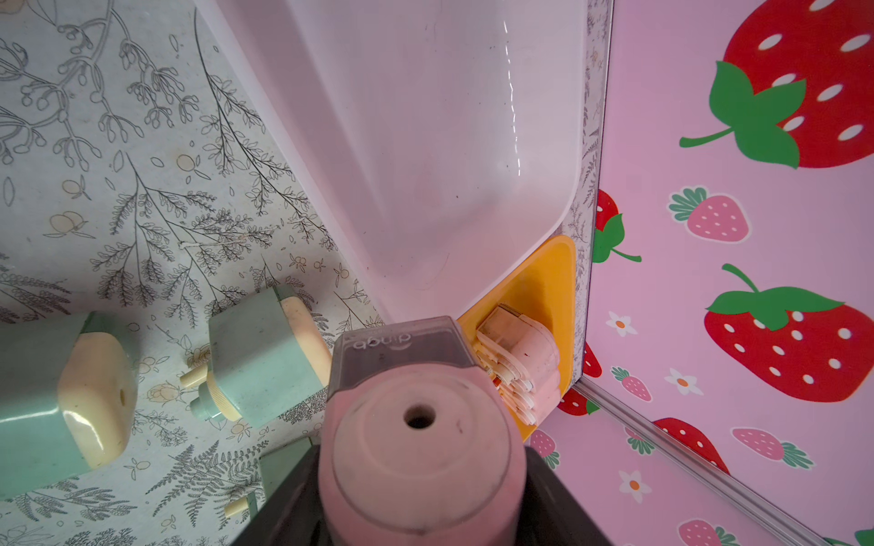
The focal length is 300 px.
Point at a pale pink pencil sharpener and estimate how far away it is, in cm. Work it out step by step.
Pixel: (423, 452)
Opposite edges: (322, 431), (517, 431)
Size in the image = 517 - 322 = 195 px
True size ≈ 5.0 cm
Distance = focal length · true size / size in the image = 300 · 5.0 / 195 = 7.7 cm
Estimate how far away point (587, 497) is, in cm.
71.8
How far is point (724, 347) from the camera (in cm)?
50.0
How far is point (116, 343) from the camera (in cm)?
17.7
